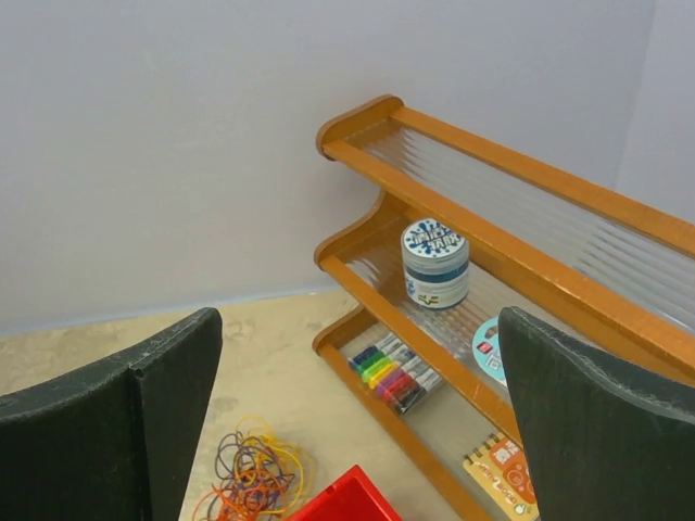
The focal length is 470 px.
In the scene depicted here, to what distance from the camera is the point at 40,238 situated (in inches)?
27.20

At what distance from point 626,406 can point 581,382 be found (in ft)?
0.049

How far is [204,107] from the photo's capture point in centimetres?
55.5

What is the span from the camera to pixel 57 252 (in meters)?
0.708

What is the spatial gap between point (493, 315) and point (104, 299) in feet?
2.050

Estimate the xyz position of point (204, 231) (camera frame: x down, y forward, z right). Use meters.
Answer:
(-0.041, 0.681, -0.203)

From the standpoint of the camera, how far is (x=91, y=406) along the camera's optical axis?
79mm

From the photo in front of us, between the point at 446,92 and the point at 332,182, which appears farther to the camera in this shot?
the point at 332,182

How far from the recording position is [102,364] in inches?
3.93

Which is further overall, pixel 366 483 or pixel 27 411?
pixel 366 483

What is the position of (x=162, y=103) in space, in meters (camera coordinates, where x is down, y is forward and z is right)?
(-0.181, 0.553, -0.214)

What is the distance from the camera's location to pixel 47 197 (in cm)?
64.2

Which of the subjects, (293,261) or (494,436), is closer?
(494,436)

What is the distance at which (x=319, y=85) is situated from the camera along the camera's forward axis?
537mm

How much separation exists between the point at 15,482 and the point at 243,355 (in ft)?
2.091

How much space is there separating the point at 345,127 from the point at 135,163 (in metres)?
0.292

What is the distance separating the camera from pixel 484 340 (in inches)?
17.02

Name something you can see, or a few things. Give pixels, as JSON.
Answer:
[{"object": "cables", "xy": [253, 478]}]
